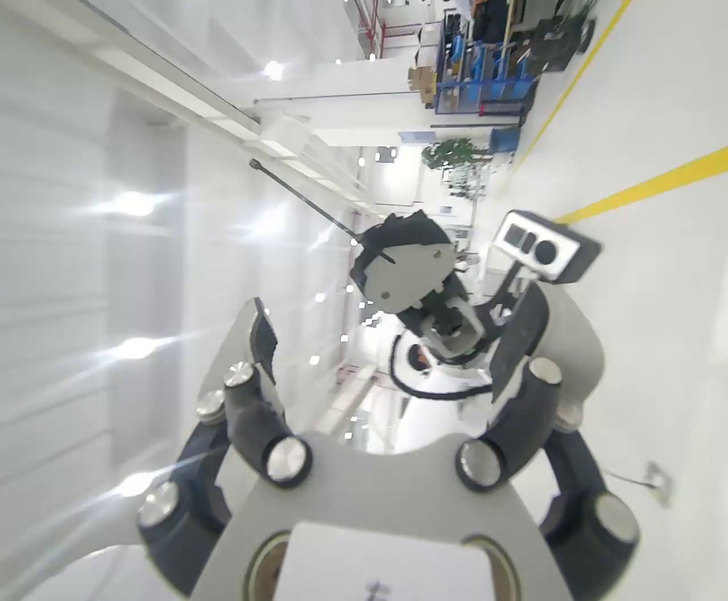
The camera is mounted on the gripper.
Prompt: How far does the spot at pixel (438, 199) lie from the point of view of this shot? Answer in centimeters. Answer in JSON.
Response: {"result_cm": 716.3}

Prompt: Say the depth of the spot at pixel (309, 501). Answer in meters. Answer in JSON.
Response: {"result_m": 0.054}

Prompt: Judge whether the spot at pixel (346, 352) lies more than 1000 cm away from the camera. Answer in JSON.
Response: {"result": false}

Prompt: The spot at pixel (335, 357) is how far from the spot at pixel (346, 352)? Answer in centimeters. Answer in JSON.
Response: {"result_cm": 57.8}

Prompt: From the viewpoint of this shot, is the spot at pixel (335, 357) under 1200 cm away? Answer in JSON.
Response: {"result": true}

